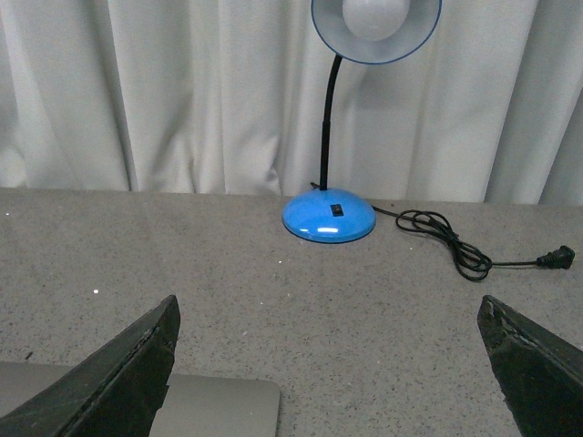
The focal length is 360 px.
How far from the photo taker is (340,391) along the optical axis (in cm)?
31.7

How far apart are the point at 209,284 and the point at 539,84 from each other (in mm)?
558

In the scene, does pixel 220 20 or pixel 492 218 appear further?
pixel 492 218

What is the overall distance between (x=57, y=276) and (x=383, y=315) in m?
0.407

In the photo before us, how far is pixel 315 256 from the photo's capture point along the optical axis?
1.620ft

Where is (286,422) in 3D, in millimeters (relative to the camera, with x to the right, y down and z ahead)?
(-4, 163, 293)

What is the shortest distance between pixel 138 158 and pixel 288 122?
0.273 metres

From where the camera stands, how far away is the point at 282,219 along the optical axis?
1.880ft

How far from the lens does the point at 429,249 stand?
19.80 inches

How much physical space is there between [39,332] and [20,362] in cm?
3.8

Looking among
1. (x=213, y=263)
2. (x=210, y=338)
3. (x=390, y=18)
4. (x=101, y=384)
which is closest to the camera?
(x=101, y=384)

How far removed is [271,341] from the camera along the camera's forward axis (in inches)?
14.37

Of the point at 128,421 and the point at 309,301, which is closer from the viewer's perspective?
the point at 128,421

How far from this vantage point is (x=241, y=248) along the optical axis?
1.684ft

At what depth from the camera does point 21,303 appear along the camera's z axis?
1.375ft

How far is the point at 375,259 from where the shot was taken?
1.586 feet

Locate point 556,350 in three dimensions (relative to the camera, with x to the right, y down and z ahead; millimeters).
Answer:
(56, 27, 76)

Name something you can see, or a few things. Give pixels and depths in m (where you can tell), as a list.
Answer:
- blue desk lamp [328, 218]: 0.533 m
- black cord [455, 250]
